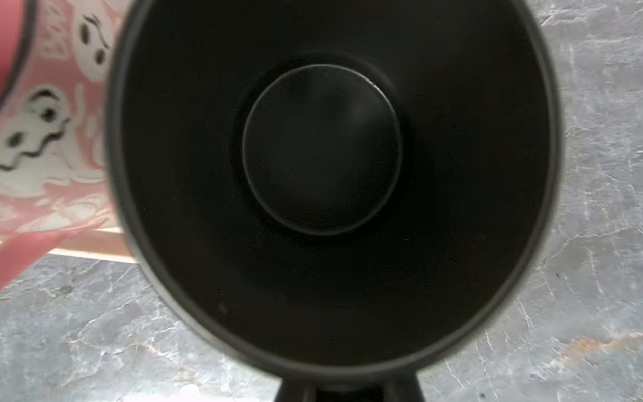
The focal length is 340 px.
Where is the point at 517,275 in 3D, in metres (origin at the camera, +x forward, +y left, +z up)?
(0.061, -0.035, -0.012)

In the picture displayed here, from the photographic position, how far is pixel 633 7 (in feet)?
0.627

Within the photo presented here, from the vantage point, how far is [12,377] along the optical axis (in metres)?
0.196

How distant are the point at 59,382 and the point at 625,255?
30.6cm

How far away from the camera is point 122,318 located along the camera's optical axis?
0.640ft

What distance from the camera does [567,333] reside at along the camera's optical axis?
0.187 meters

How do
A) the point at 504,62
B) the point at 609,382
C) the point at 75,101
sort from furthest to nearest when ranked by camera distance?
the point at 609,382, the point at 75,101, the point at 504,62

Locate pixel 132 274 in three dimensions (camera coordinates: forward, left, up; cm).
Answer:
(19.6, 9.8, -3.4)

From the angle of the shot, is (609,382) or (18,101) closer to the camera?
(18,101)

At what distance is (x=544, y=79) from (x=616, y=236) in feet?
0.599

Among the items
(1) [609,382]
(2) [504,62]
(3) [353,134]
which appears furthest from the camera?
(1) [609,382]

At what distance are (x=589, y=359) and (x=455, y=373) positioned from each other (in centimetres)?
7.4

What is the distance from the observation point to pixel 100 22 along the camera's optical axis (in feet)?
0.332

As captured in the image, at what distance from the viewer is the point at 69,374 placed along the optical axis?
0.195 m

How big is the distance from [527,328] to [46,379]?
0.812ft

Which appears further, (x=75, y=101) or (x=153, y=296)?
(x=153, y=296)

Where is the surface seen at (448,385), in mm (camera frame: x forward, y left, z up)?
(189, -67, -89)

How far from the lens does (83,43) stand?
9.1 cm

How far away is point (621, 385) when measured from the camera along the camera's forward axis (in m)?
0.185

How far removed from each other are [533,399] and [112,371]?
0.708 feet

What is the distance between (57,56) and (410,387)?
10.3 cm

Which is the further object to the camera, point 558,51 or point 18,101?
point 558,51

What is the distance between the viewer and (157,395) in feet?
0.634
